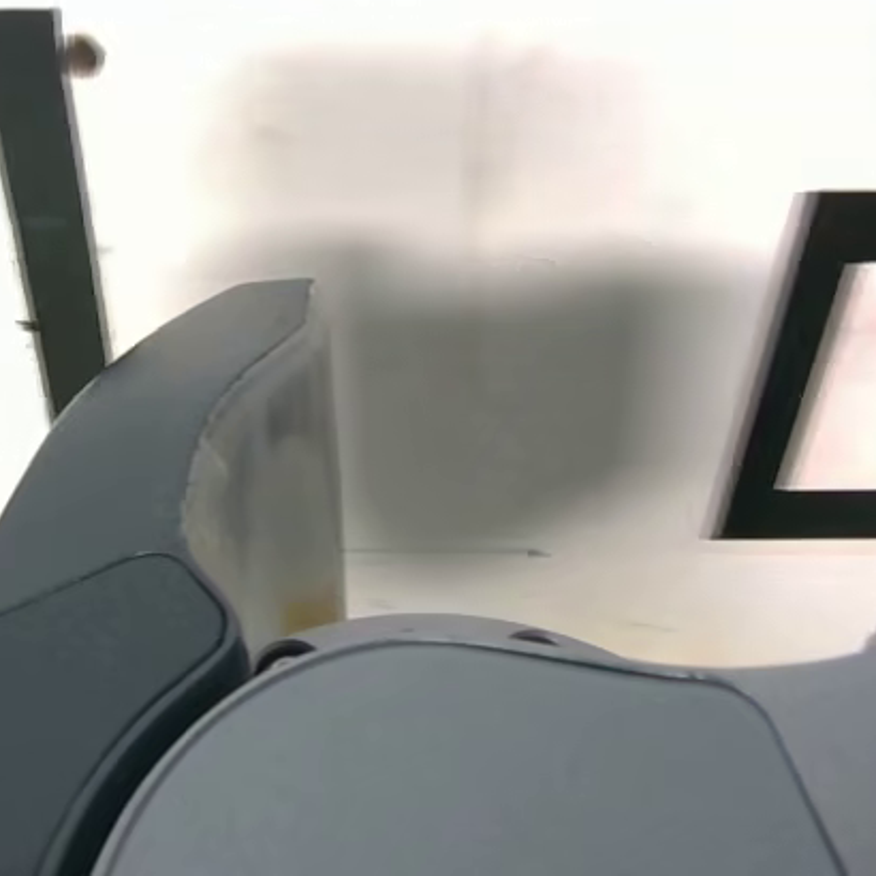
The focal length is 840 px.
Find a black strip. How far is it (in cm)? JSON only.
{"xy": [16, 41], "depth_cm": 18.2}
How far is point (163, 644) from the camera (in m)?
0.067
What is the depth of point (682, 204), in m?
0.199
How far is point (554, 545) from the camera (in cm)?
25.0
